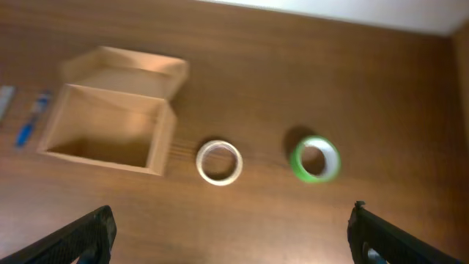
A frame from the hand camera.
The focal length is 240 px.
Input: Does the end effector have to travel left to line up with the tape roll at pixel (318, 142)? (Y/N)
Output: N
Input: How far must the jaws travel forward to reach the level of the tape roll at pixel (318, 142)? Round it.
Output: 38 cm
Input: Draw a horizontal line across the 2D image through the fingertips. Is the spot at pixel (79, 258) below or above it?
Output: below
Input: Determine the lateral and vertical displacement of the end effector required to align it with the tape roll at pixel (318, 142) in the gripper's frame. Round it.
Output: right by 18 cm, down by 16 cm
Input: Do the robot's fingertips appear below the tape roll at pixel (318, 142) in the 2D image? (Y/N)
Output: Y
